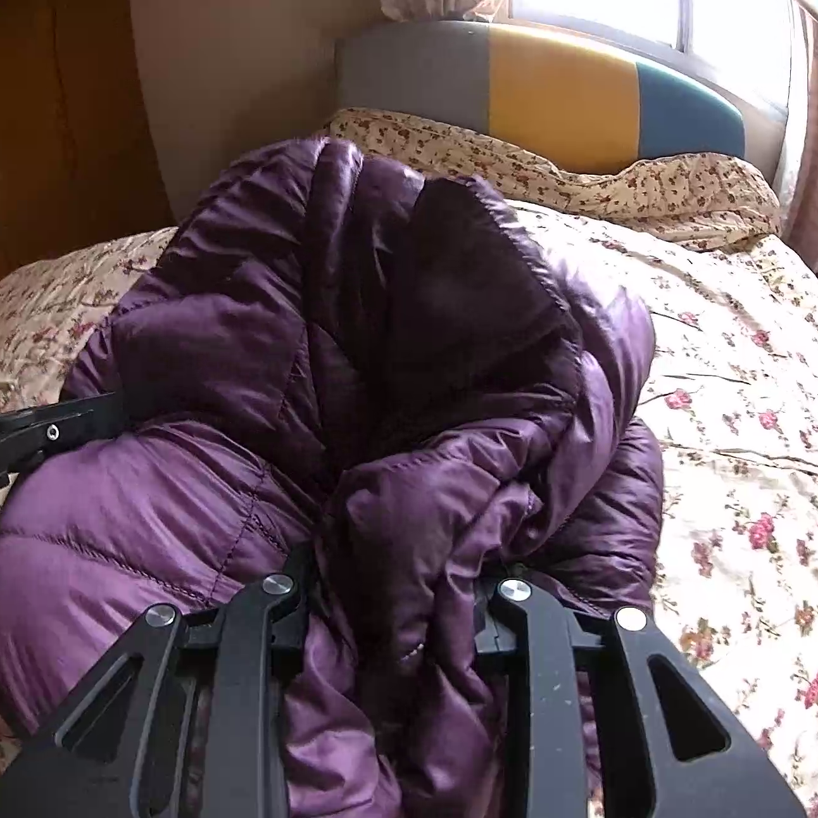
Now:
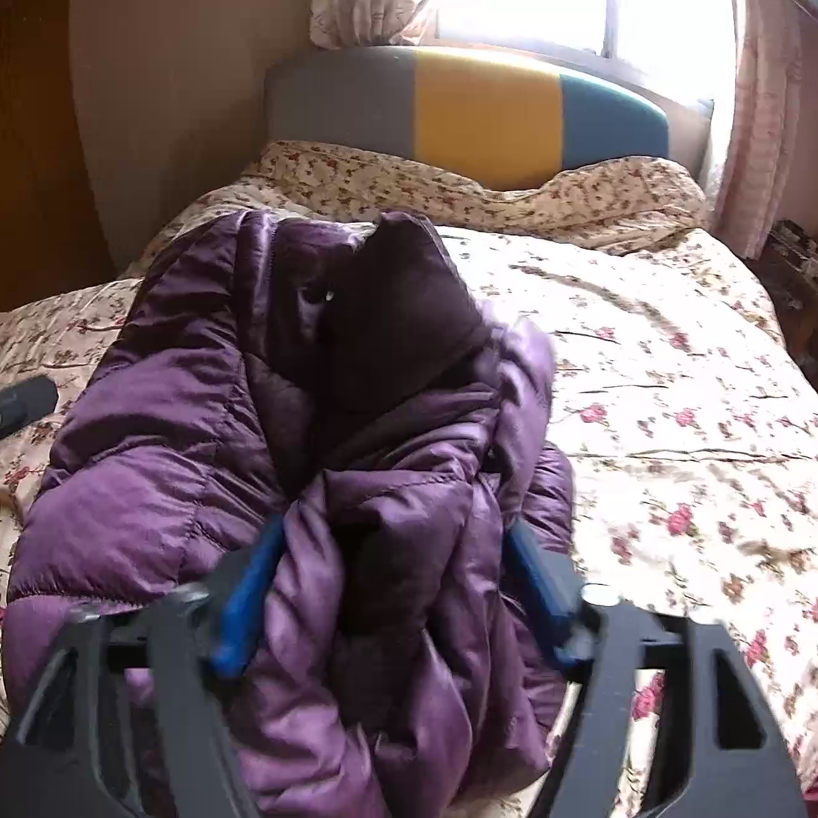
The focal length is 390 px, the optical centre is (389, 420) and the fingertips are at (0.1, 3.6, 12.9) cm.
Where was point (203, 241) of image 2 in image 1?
[271, 169]
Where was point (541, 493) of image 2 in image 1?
[626, 473]
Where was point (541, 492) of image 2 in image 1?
[627, 473]
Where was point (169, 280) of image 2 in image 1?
[225, 207]
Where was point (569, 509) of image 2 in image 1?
[659, 497]
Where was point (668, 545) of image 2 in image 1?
[749, 559]
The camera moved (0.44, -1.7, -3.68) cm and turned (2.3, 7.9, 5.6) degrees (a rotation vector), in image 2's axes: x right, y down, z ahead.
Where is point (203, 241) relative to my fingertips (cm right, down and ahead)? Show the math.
Same point in image 1: (271, 169)
Lens distortion: too large to triangulate
Estimated depth ≈ 16.2 cm
Right of the camera ≈ -9.2 cm
Down from the camera ≈ -8.9 cm
Offset = (right, down, depth) - fingertips = (-9.2, -8.9, 16.2) - (0.1, 3.6, 12.9) = (-9.3, -12.5, 3.3) cm
If I closed now, would that point be between the fingertips? no
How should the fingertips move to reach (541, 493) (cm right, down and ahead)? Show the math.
Same point in image 1: (626, 473)
Lens distortion: too large to triangulate
Estimated depth ≈ 18.5 cm
Right of the camera ≈ 7.7 cm
Down from the camera ≈ 3.7 cm
Offset = (right, down, depth) - fingertips = (7.7, 3.7, 18.5) - (0.1, 3.6, 12.9) = (7.6, 0.1, 5.6) cm
If I closed now, would that point be between the fingertips? no
